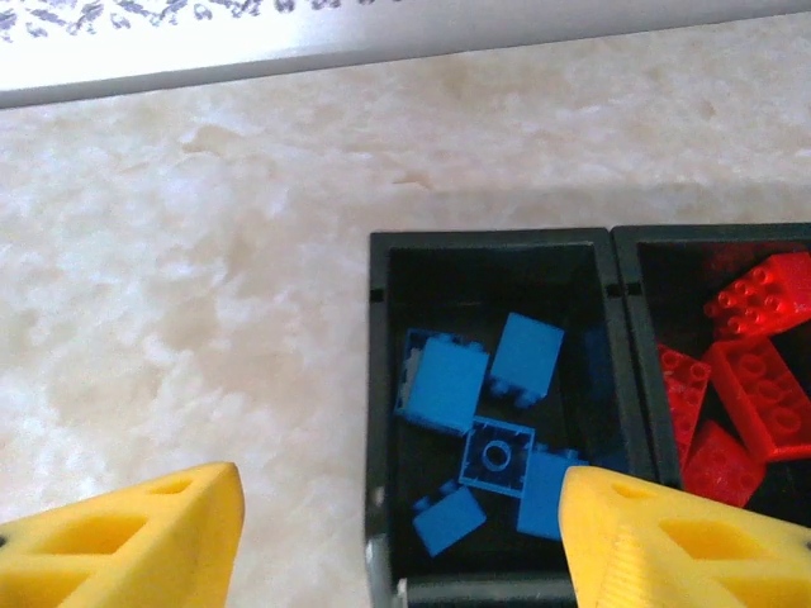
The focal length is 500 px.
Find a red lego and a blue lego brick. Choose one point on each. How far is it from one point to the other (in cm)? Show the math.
Red lego: pixel (767, 303), depth ≈ 25.8 cm
Blue lego brick: pixel (497, 449), depth ≈ 25.0 cm
Difference in the image plane ≈ 16.1 cm
Depth difference = 25.8 - 25.0 = 0.8 cm
Straight-line distance = √(difference in the image plane² + depth difference²) = √(16.1² + 0.8²) = 16.1 cm
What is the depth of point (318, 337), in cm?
31.4
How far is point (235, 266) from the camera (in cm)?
33.2
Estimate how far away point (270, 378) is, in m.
0.305
